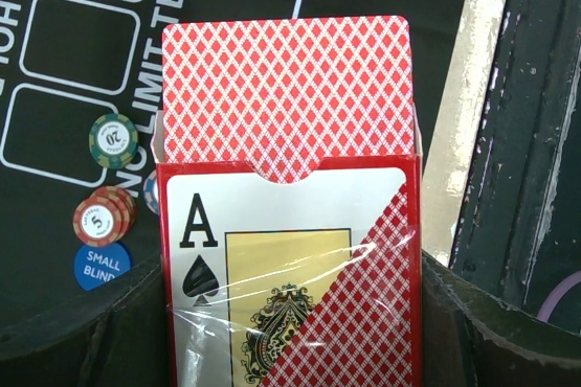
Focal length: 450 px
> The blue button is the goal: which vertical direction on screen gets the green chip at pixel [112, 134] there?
Down
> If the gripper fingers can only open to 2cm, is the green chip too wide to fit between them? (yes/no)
Yes
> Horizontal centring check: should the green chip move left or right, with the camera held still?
Right
